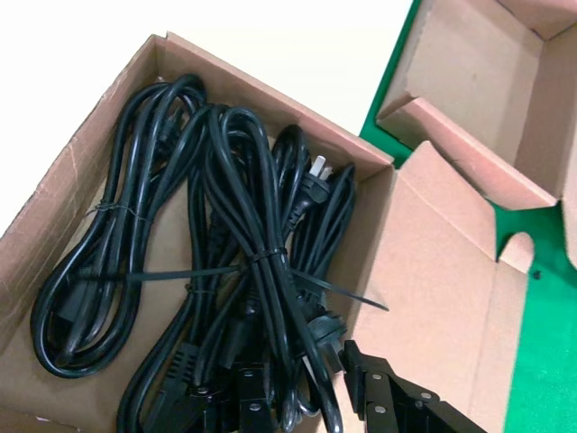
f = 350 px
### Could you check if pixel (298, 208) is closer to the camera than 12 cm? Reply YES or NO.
NO

